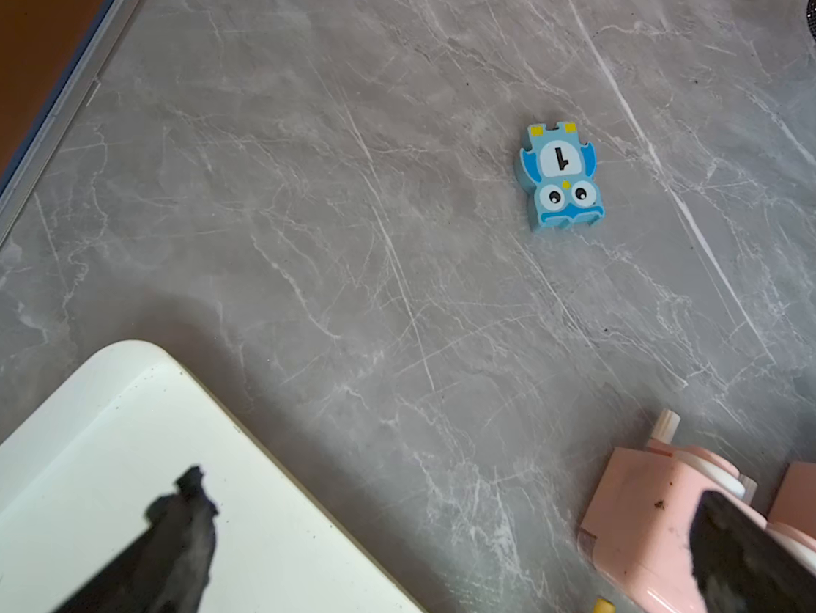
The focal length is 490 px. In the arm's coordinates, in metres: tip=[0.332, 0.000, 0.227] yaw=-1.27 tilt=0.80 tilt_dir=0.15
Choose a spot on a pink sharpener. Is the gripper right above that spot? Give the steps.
Pink sharpener: pixel (645, 515)
Going straight down, the gripper lands at: (405, 446)
Offset right in the picture ≈ 0.112 m
Offset up in the picture ≈ -0.026 m
Picture right, in the arm's axes = (cos(yaw), sin(yaw)) = (cos(-1.27), sin(-1.27)) = (0.296, -0.955)
Picture up, in the arm's axes = (-sin(yaw), cos(yaw)) = (0.955, 0.296)
Move = offset right × picture right + offset up × picture up = 0.112 × (0.296, -0.955) + (-0.026) × (0.955, 0.296) = (0.008, -0.115) m
Target = tip + move = (0.332, 0.000) + (0.008, -0.115) = (0.340, -0.115) m
Length of the move = √(0.008² + (-0.115)²) = 0.115 m
Lined up (within 0.02 m)? 0.115 ≥ 0.02, so no
